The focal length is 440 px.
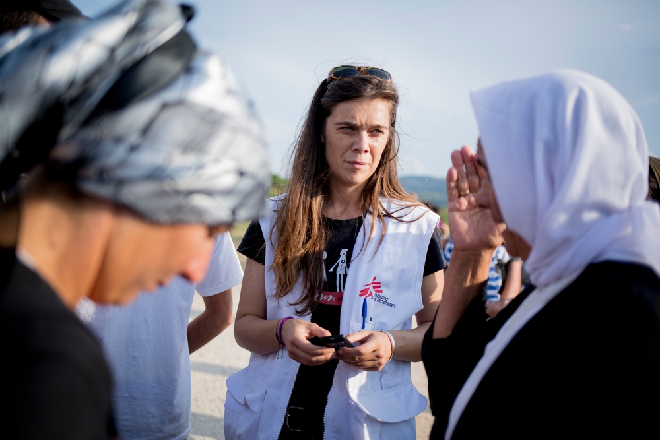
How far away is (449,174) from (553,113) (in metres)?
0.81

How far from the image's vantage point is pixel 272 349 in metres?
2.49

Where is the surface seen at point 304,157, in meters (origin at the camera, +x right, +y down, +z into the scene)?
(-0.17, -0.42, 2.95)

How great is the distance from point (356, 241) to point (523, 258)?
3.46 feet

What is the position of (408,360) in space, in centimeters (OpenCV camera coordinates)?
(43, 78, 242)

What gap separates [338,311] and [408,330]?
0.42 m

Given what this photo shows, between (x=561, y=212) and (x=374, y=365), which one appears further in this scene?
(x=374, y=365)

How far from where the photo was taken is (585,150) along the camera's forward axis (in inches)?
50.8

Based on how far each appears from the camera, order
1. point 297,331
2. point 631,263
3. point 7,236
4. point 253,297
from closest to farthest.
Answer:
point 7,236 → point 631,263 → point 297,331 → point 253,297

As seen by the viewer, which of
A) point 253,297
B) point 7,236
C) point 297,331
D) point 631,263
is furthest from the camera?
point 253,297

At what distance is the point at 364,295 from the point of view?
246cm

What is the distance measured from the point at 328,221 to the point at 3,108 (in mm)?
2014

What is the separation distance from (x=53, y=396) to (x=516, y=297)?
1629 mm

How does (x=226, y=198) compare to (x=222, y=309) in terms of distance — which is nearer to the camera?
(x=226, y=198)

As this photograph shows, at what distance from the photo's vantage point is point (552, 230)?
4.37 ft

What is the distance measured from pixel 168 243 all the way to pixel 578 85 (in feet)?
4.29

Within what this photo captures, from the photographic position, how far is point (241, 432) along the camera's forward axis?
7.88 ft

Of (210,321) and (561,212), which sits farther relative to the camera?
(210,321)

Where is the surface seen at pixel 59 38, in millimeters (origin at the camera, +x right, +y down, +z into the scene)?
(-558, -374, 896)

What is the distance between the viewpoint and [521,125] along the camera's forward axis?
1.49 m

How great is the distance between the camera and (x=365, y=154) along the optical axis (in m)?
2.73

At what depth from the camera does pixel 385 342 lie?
2.30 m

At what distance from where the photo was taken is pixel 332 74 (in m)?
2.92
